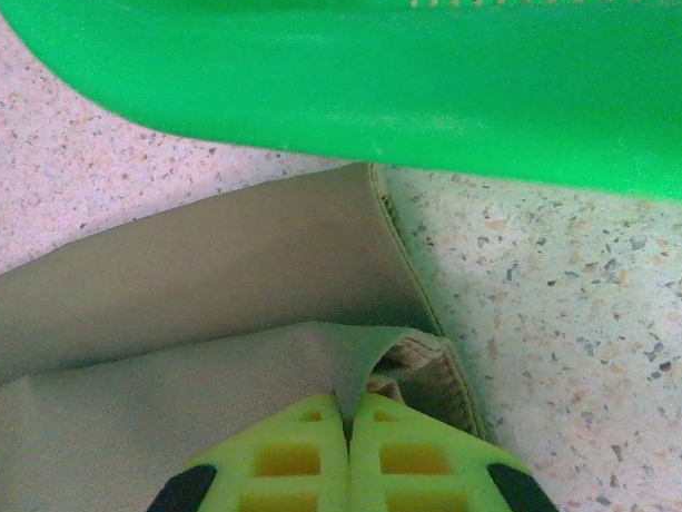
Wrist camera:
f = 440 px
* **more distant: pixel (x=601, y=261) or pixel (x=483, y=479):** pixel (x=601, y=261)
* **measured depth of pixel (x=423, y=464) (metres):** 0.072
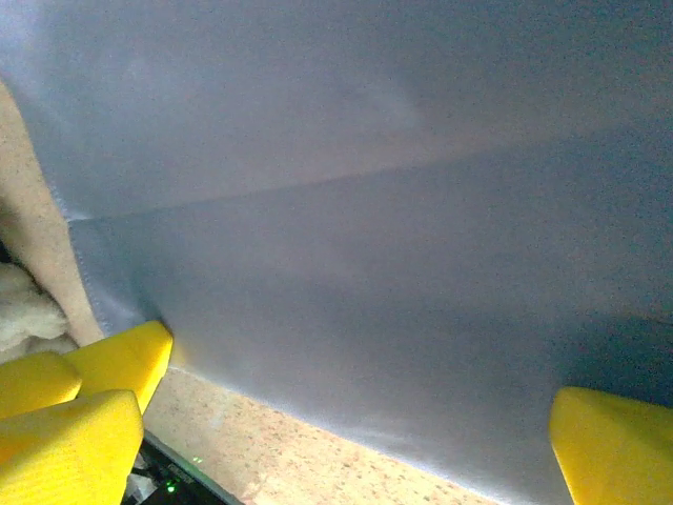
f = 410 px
* **more distant: pixel (x=115, y=265) or pixel (x=603, y=148):** pixel (x=115, y=265)
* **measured depth of pixel (x=165, y=278) (metres):** 0.218
